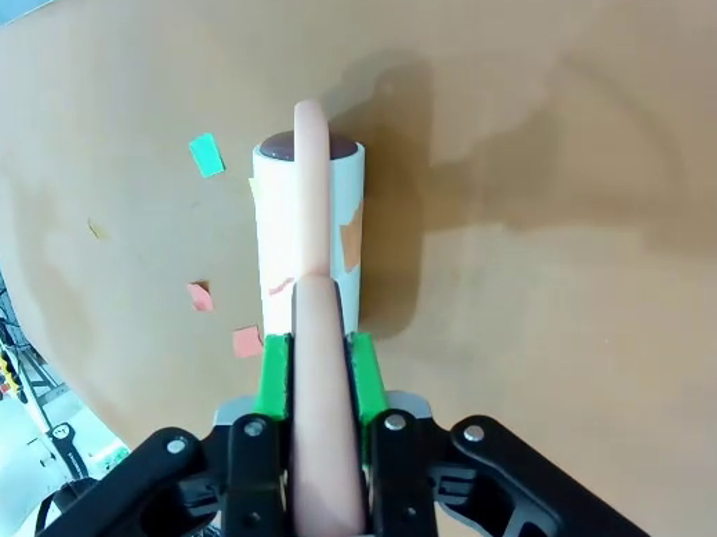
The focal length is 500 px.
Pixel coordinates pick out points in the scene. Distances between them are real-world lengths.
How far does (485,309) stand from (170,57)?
0.771ft

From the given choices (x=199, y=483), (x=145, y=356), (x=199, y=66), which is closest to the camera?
(x=199, y=483)

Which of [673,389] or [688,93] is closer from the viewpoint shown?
[688,93]

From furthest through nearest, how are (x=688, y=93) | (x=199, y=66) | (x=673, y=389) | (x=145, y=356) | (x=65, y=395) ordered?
1. (x=65, y=395)
2. (x=145, y=356)
3. (x=199, y=66)
4. (x=673, y=389)
5. (x=688, y=93)

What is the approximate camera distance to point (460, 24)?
0.171 m

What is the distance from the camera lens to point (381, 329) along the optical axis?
25.2cm

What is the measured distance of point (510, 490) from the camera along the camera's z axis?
9.3 centimetres

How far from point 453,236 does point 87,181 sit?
14.05 inches

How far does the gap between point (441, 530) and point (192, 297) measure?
238 millimetres

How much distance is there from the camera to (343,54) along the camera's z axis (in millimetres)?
206

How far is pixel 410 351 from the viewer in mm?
246

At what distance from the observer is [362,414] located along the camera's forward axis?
0.117m

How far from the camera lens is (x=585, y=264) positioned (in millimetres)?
177

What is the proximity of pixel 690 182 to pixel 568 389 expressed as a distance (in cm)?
10.1

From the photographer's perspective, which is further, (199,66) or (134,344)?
(134,344)

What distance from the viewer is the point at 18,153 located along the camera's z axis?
1.725 ft

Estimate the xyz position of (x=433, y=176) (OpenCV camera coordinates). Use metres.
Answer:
(0.031, -0.038, 0.203)

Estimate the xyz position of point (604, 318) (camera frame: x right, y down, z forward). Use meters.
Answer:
(0.096, 0.020, 0.179)

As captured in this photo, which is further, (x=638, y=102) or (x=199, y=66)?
(x=199, y=66)

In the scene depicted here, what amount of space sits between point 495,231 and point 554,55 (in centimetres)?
7.3

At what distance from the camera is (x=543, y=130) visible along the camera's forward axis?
0.552 ft

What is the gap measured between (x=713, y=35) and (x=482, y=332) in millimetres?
152

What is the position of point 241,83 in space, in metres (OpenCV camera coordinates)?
(-0.062, -0.098, 0.248)
